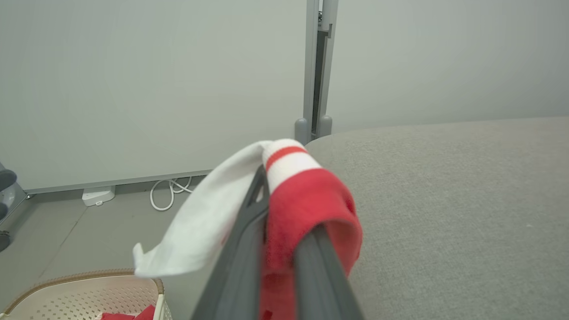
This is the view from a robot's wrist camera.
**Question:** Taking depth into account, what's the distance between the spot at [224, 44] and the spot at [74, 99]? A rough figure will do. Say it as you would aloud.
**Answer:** forty-two centimetres

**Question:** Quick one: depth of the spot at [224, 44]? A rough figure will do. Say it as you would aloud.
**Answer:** fifty-nine centimetres

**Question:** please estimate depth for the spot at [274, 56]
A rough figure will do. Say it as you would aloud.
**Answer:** sixty-three centimetres

